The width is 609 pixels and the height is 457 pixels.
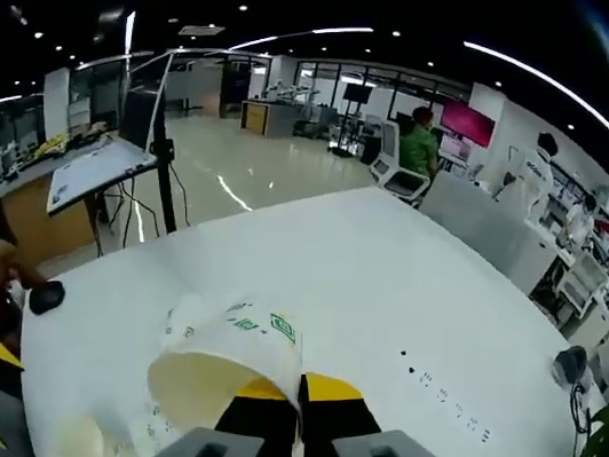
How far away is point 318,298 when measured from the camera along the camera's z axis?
0.404 metres

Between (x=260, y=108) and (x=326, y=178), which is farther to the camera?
(x=260, y=108)

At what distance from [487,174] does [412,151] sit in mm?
2113

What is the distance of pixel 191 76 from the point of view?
4.576 meters

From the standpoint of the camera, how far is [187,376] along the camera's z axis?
0.081 m

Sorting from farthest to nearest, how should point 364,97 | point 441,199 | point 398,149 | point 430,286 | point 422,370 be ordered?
point 364,97 → point 398,149 → point 441,199 → point 430,286 → point 422,370

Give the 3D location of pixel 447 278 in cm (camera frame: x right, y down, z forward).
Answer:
(36.1, 11.8, 52.1)

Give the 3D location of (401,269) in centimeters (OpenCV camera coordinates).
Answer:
(22.3, 9.1, 51.7)

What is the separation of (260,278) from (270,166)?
2868mm

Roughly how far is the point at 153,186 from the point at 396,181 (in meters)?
2.380

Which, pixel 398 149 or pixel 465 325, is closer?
pixel 465 325

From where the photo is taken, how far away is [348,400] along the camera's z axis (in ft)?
0.253

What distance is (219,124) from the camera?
17.219 ft

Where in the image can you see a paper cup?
(230, 352)

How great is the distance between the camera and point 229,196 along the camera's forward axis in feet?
7.416

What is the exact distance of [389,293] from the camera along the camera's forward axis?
44.3 centimetres

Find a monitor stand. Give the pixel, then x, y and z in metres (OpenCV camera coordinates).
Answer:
[159, 134], at (-0.370, -0.256, 0.511)

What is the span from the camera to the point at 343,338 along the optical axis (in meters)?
0.341

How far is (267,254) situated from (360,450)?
0.444 metres
